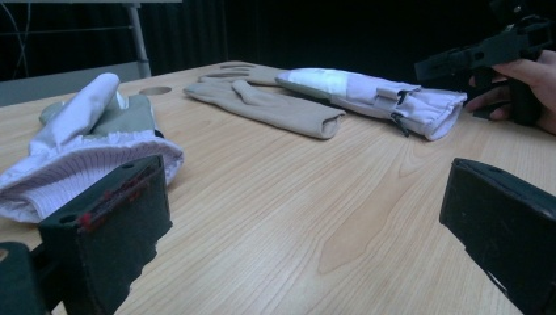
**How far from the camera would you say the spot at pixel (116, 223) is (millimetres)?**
68 millimetres

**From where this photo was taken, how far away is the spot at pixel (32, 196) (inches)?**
7.0 inches

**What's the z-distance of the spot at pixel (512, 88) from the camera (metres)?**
0.332 metres

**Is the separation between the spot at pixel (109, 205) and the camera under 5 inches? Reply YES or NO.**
YES

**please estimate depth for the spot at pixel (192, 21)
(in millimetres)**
1303 millimetres

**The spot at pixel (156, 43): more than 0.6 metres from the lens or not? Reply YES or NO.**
YES

